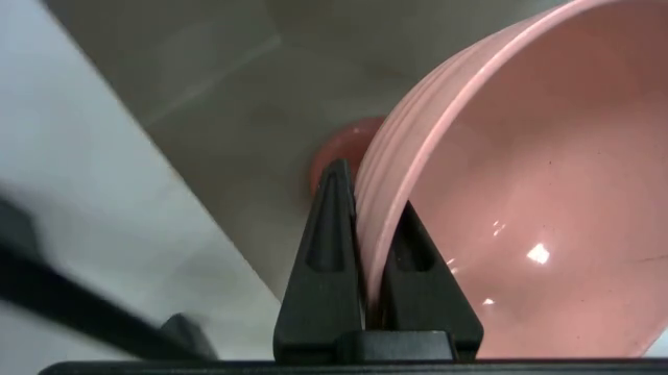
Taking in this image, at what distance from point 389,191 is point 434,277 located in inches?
0.90

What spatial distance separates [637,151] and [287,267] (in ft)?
0.995

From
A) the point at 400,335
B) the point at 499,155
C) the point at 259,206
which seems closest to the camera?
the point at 400,335

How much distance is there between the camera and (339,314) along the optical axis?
0.239 feet

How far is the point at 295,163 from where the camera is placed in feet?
1.595

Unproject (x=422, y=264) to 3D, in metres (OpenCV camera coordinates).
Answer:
(0.022, 0.018, 0.089)

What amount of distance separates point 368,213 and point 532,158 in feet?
0.321

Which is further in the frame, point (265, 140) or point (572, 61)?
point (265, 140)

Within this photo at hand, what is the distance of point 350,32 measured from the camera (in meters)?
0.551

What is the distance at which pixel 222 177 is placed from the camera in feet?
1.613

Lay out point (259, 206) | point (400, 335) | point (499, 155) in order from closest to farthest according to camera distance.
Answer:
point (400, 335) → point (499, 155) → point (259, 206)

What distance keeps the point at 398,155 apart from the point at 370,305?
0.038 meters

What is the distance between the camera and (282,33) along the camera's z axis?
2.157ft

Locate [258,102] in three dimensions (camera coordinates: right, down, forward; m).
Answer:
(-0.136, -0.163, 0.609)

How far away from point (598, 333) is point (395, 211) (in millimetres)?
125

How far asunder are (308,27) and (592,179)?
0.574 meters

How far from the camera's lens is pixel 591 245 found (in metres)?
0.150

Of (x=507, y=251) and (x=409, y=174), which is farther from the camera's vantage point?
(x=507, y=251)

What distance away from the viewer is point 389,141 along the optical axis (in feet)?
0.319

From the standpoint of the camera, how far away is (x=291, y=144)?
51.9 cm

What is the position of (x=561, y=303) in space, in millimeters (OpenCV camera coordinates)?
(99, 48, 151)

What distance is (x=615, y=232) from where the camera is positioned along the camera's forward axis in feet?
0.478

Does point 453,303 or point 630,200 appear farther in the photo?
point 630,200
